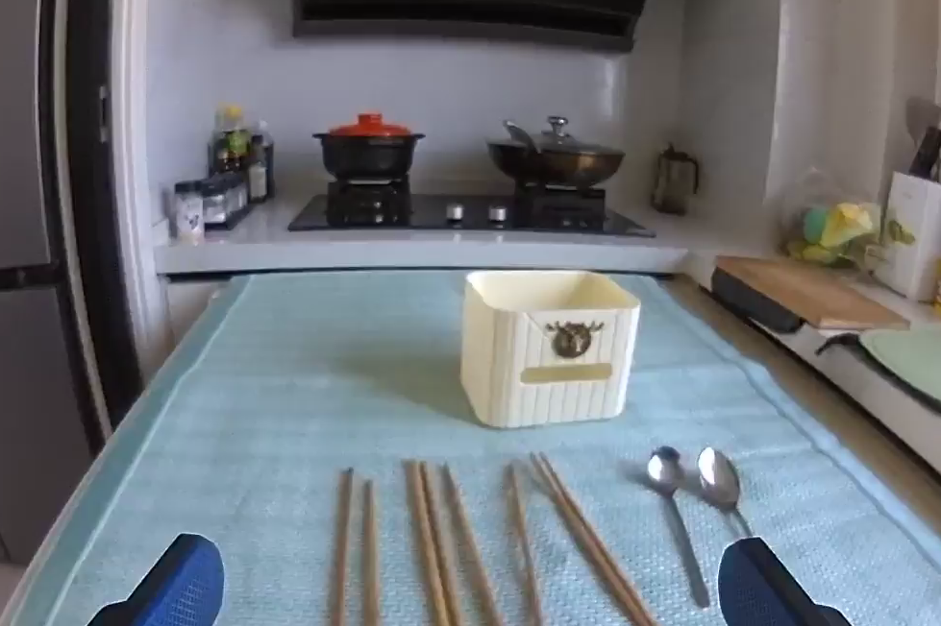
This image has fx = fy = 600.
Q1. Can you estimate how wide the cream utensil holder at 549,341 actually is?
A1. 174 millimetres

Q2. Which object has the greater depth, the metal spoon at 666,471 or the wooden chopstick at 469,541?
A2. the metal spoon

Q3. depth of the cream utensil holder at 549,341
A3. 556 millimetres

